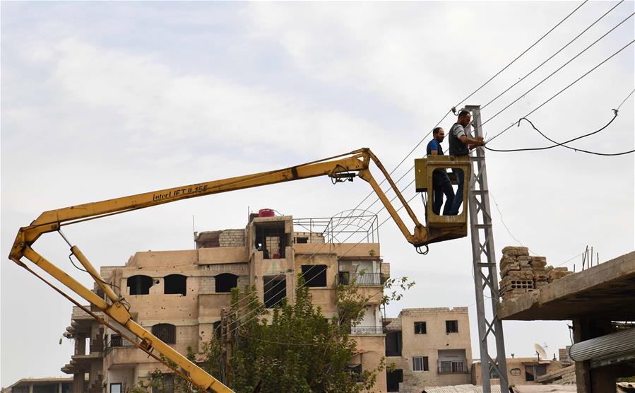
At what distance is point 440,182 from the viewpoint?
15.1 metres

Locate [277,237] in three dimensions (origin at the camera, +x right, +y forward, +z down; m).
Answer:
(-2.30, 53.59, 2.41)

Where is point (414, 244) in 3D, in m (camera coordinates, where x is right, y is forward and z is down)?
(1.64, 15.44, 0.80)

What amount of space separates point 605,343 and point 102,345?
45774 millimetres

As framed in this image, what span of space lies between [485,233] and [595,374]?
3695mm

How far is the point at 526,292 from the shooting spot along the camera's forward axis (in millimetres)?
18703

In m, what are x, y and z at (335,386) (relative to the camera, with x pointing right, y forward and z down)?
(0.71, 36.91, 7.61)

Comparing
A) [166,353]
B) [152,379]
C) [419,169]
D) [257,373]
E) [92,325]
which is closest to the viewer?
[419,169]

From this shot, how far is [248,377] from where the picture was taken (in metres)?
35.7

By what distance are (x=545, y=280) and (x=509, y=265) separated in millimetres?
886

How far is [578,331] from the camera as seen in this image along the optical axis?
20094mm

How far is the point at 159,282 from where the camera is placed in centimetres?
5481

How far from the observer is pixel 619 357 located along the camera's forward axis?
693 inches

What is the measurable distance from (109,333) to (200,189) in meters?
40.8

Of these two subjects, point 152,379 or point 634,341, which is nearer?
point 634,341

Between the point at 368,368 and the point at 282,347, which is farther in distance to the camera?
the point at 368,368

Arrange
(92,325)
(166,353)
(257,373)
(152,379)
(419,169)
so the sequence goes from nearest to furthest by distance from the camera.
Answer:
(419,169) → (166,353) → (257,373) → (152,379) → (92,325)

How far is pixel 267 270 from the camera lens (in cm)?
5197

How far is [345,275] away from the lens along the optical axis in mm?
51906

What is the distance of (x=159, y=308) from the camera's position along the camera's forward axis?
175 feet

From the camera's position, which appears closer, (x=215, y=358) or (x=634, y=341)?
(x=634, y=341)

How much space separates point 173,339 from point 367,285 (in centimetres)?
1173

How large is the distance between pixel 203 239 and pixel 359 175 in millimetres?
46920
